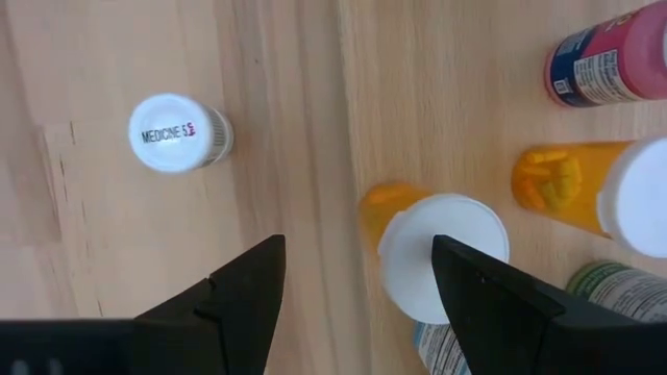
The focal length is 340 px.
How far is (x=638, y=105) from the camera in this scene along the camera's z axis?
0.598 ft

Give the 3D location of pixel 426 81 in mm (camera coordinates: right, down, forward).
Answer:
(49, -55, 171)

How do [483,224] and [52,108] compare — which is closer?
[483,224]

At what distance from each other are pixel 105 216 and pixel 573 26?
11.42 inches

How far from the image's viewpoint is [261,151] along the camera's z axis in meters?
0.212

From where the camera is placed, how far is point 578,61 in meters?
0.152

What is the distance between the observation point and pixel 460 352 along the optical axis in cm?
14.1

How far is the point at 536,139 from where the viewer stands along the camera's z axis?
0.590 feet

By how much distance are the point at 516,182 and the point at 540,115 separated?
0.038 m

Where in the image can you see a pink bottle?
[603,57]

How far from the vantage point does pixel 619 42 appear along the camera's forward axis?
133 mm

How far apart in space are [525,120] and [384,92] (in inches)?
3.09

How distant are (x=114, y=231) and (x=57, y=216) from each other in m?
0.035

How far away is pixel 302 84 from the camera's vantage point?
0.684 feet

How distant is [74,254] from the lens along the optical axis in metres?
0.212

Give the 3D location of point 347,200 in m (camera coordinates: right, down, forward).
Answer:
(0.011, 0.007, 0.221)

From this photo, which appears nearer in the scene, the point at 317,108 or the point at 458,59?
the point at 458,59

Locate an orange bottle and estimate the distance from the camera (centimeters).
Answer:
(416, 258), 11.1 centimeters

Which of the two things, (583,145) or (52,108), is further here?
(52,108)
